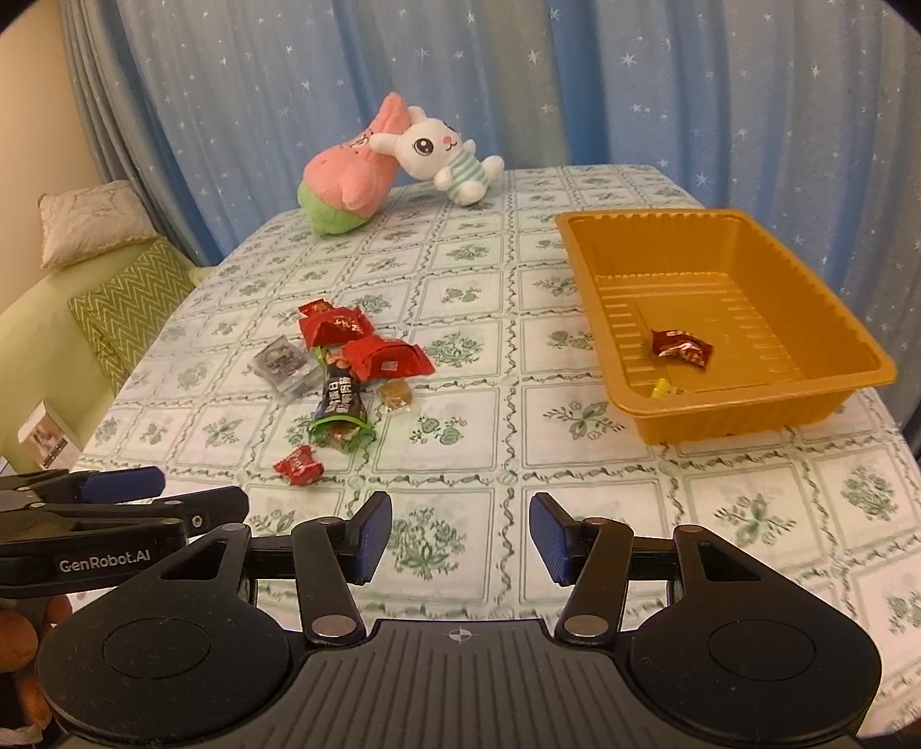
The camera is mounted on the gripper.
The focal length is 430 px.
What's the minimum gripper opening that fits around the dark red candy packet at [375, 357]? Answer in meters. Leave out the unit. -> 0.031
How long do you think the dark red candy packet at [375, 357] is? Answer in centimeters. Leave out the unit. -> 6.1
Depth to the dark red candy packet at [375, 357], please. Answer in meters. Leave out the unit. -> 0.328
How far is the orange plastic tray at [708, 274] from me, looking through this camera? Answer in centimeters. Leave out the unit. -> 38.1
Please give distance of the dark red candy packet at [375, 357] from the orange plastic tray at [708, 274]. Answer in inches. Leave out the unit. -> 13.4
